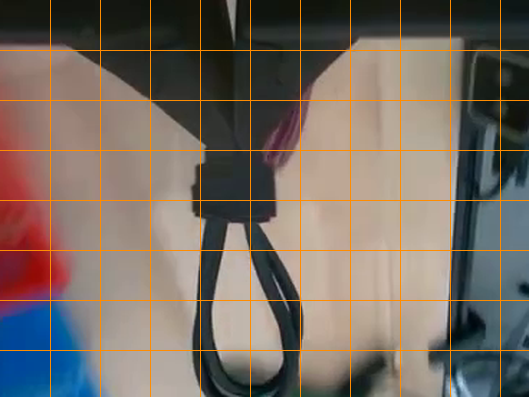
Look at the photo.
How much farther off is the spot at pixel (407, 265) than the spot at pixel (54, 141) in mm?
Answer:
126
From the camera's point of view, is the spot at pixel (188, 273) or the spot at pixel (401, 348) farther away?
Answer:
spot at pixel (401, 348)
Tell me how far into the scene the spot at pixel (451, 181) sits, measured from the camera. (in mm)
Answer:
311
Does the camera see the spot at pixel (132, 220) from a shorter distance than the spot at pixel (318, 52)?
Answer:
No.
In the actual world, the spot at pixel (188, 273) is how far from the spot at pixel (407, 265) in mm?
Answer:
162
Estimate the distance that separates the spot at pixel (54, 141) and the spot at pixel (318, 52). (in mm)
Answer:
179
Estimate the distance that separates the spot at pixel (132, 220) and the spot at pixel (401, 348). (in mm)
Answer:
261
